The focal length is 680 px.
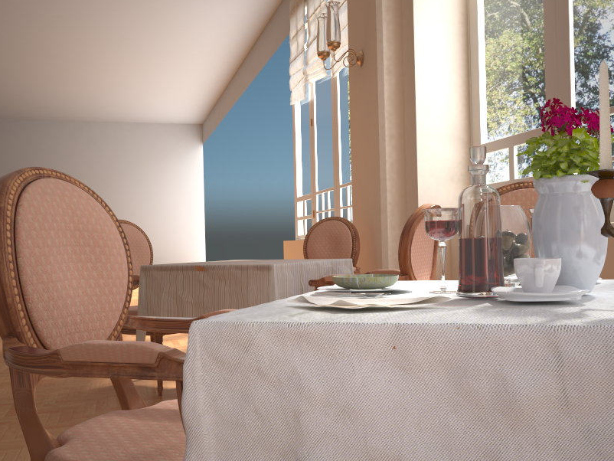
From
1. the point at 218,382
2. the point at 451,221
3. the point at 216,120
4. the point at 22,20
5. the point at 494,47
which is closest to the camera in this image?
the point at 218,382

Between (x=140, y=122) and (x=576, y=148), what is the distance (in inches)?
695

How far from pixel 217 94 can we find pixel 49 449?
13982mm

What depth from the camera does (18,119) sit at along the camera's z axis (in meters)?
17.0

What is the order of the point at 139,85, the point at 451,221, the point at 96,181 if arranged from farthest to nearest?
the point at 96,181
the point at 139,85
the point at 451,221

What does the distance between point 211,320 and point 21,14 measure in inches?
391

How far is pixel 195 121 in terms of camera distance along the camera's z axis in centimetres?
1778

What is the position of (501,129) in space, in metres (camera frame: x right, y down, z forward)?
(1.08, -0.56, 3.73)

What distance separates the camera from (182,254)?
59.0 ft

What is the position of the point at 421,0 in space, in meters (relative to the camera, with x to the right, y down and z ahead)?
(0.67, -1.35, 3.99)

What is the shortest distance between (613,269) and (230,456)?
2.28 metres

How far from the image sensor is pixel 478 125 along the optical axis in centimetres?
395

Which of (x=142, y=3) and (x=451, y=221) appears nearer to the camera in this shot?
(x=451, y=221)

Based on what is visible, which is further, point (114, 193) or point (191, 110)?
point (114, 193)

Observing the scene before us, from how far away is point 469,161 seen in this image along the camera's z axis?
13.3 ft

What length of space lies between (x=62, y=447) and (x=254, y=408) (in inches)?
21.4

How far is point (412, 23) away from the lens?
3.99 m

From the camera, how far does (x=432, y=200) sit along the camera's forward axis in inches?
157

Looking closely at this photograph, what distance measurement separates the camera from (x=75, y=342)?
131 cm

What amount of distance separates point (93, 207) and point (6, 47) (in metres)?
10.9

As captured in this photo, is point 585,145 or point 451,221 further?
point 451,221

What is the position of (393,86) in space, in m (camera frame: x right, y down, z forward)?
(0.53, -0.88, 4.13)

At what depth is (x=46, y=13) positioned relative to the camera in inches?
372
